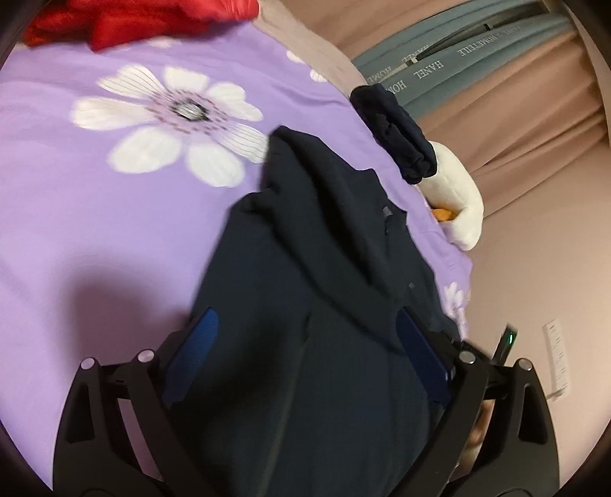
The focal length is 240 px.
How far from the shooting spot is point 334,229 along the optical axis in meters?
0.296

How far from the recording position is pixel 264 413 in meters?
0.143

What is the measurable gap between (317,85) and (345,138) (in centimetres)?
14.7

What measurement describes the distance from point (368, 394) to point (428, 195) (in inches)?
29.46

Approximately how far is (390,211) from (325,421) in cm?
46.2

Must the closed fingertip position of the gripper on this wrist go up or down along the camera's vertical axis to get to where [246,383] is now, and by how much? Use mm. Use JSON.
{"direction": "down", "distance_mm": 67}

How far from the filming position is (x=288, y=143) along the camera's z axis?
31.4 centimetres

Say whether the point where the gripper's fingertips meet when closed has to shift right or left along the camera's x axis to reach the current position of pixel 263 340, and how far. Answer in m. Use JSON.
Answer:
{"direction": "left", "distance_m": 0.034}

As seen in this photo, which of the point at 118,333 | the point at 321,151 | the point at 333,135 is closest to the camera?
the point at 118,333

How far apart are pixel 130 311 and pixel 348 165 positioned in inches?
17.94

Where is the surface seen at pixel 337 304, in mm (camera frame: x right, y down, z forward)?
(35, 67, 255)

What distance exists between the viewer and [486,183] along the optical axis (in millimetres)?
1194

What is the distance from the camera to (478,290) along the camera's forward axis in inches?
45.77

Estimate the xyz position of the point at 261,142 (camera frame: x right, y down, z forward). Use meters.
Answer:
(-0.064, -0.145, 0.312)

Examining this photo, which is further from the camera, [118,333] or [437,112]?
[437,112]

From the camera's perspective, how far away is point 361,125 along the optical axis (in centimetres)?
53.7

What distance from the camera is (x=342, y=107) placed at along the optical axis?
504mm

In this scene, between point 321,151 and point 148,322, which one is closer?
point 148,322

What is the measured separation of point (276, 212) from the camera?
0.755 ft

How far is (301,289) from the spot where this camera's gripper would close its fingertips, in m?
0.102

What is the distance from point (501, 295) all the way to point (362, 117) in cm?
126.8

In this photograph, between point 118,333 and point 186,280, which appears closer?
point 118,333

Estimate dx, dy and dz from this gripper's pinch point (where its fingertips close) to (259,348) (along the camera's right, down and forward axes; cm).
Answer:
(-3.6, 4.7, 3.9)

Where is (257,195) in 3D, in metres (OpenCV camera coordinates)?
(-0.048, -0.049, 0.231)

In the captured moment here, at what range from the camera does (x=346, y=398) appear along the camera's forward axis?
20.5 centimetres

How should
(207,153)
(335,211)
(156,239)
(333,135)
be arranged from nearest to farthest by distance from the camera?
(156,239)
(207,153)
(335,211)
(333,135)

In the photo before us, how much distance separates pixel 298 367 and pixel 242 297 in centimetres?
7.9
